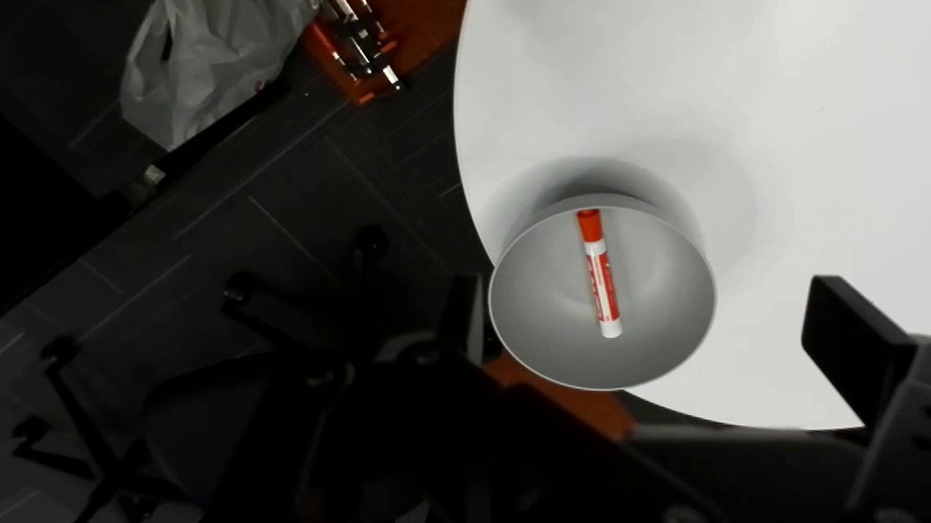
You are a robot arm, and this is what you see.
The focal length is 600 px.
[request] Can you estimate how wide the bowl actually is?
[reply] approx. 16.6 cm
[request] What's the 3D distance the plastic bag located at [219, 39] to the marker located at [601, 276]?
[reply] approx. 75.0 cm
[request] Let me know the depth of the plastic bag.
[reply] approx. 91.7 cm
